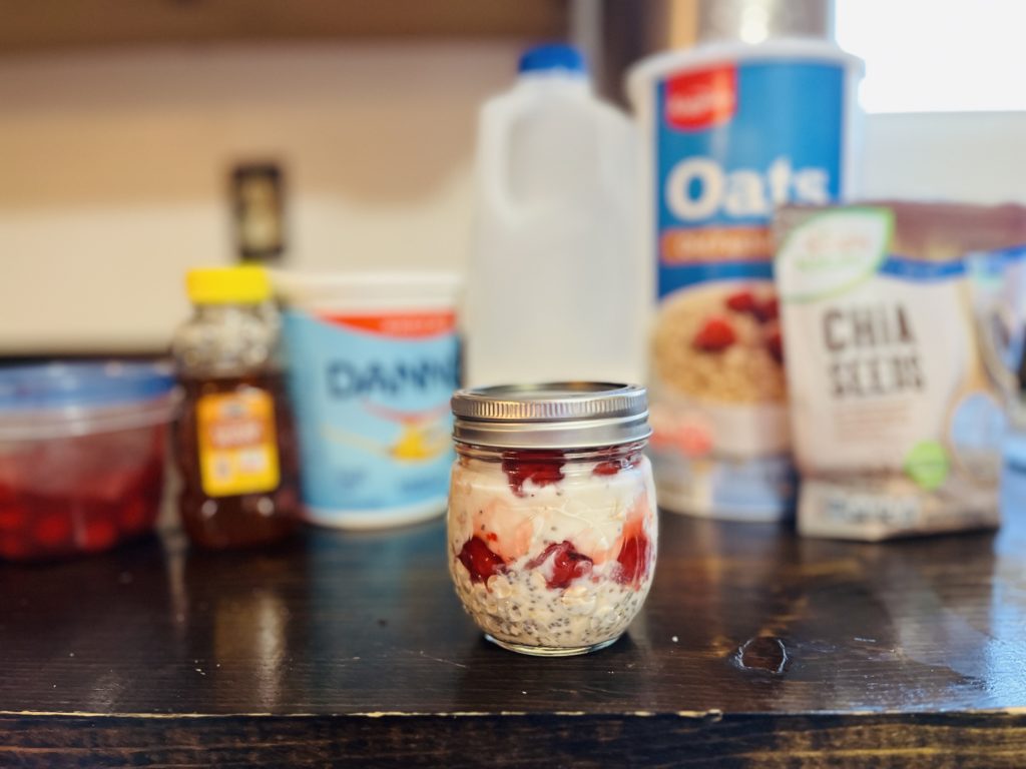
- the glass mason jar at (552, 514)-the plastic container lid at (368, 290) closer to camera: glass mason jar
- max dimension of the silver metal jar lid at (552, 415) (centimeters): 7.3
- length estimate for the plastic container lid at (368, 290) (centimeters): 9.4
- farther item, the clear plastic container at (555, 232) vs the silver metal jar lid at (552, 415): clear plastic container
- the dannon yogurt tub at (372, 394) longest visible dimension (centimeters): 13.1
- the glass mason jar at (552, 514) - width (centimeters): 7.8
